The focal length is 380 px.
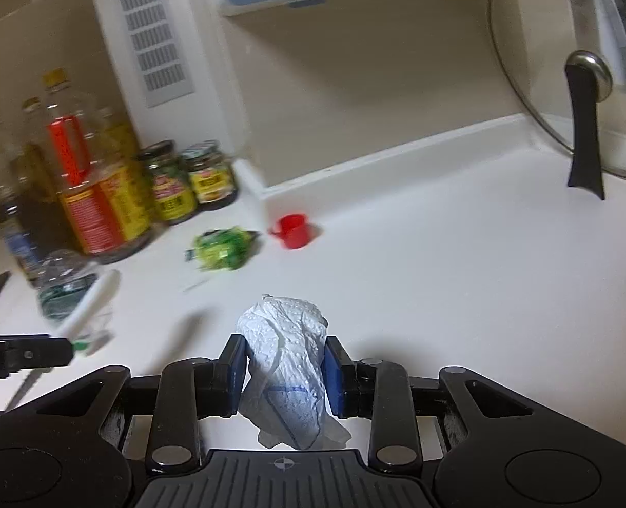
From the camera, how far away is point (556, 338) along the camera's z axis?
23.6 cm

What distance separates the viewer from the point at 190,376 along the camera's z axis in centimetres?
8.9

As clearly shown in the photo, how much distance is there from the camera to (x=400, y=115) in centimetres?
46.4

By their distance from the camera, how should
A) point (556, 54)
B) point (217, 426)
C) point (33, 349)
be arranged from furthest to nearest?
point (556, 54) > point (217, 426) > point (33, 349)

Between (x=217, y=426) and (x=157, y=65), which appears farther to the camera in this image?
(x=157, y=65)

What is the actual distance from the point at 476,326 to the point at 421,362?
5.5cm

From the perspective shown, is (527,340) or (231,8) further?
(231,8)

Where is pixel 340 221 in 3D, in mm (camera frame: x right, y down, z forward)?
(33, -39, 462)

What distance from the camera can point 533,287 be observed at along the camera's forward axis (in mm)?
288

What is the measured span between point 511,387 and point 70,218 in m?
0.567

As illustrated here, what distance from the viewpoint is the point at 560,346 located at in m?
0.229

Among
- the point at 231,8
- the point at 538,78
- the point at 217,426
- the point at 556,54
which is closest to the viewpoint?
the point at 217,426

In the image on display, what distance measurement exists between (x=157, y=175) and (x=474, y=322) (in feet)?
1.562

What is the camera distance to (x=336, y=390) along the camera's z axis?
10.4 centimetres

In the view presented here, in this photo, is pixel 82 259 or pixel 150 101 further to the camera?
pixel 150 101

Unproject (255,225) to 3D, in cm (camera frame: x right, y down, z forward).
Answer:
(-7.6, -3.7, 50.6)

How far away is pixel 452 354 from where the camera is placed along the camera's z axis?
0.829 ft

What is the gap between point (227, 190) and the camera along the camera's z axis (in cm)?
59.1

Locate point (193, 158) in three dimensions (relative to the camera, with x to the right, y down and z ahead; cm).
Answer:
(-18.0, -14.6, 55.2)

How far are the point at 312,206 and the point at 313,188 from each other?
2.3cm

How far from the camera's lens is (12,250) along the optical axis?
44.9cm

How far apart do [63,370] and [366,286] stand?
12.33 inches

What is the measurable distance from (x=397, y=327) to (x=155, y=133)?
1.649ft
